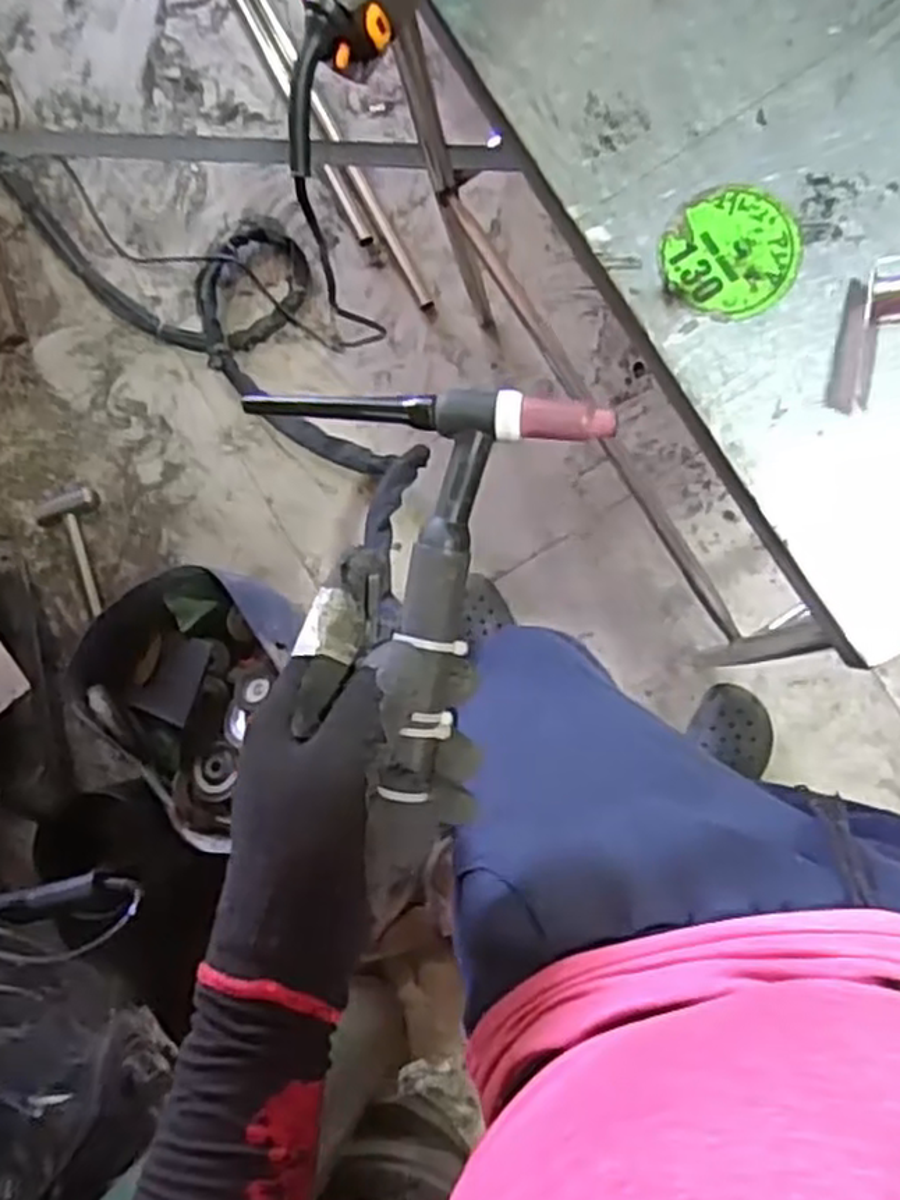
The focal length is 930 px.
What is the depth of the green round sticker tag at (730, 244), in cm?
45.9
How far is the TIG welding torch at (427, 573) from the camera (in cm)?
41.8
